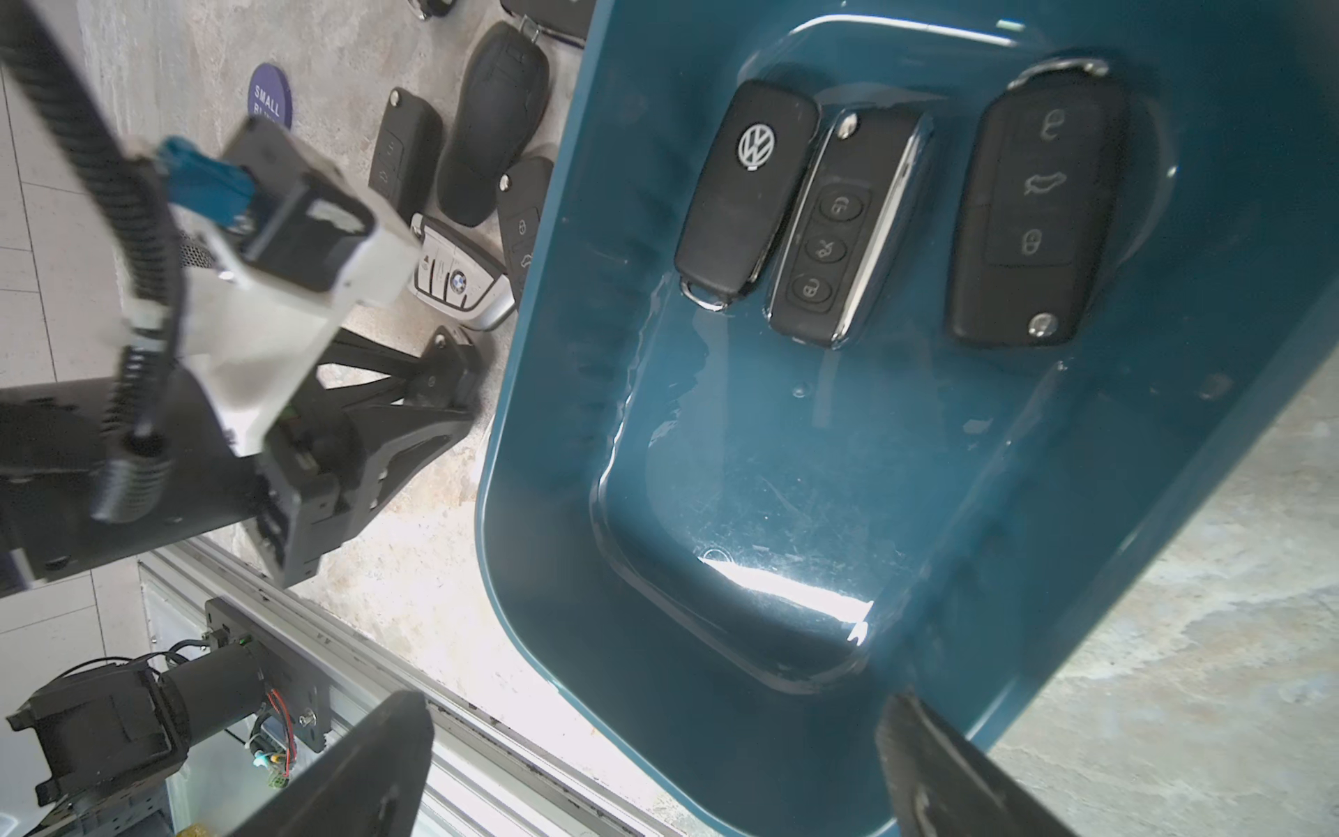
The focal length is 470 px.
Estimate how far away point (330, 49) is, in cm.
29.0
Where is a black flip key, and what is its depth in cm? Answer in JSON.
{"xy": [760, 149], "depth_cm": 15.8}
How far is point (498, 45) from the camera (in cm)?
19.8
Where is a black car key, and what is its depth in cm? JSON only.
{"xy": [1039, 196], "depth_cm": 12.7}
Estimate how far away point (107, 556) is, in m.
0.159
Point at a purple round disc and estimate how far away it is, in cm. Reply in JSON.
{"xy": [267, 100], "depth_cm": 32.5}
